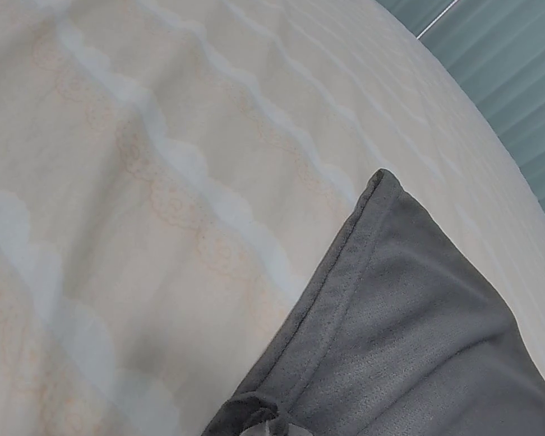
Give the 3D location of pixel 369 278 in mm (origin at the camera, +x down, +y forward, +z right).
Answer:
(30, 146, 51)

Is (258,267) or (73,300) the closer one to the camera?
(73,300)

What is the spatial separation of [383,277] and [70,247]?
0.482ft

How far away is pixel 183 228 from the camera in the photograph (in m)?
0.111

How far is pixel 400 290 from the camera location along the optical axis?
0.154 meters

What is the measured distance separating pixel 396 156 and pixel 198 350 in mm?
227

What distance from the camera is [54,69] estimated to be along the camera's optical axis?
0.120 metres

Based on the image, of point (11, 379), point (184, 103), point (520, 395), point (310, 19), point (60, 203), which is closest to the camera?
point (11, 379)

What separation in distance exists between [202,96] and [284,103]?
0.059 m

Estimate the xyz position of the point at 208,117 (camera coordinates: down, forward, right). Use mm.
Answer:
(-53, 151, -33)

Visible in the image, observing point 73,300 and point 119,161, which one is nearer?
point 73,300

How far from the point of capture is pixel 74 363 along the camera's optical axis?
0.069 m

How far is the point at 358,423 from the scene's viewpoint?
0.312ft

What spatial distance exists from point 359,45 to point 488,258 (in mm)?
321

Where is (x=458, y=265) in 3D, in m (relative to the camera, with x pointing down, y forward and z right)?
(0.031, 0.196, 0.141)

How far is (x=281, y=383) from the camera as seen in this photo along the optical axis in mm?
94

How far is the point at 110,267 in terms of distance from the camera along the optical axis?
9.0 centimetres

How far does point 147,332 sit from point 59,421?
0.128ft

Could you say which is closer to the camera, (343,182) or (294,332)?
(294,332)

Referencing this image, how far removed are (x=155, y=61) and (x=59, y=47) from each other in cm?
5.3

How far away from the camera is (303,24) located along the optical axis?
307 mm

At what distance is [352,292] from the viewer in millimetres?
135

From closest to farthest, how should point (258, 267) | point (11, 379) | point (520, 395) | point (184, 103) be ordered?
point (11, 379) < point (258, 267) < point (184, 103) < point (520, 395)
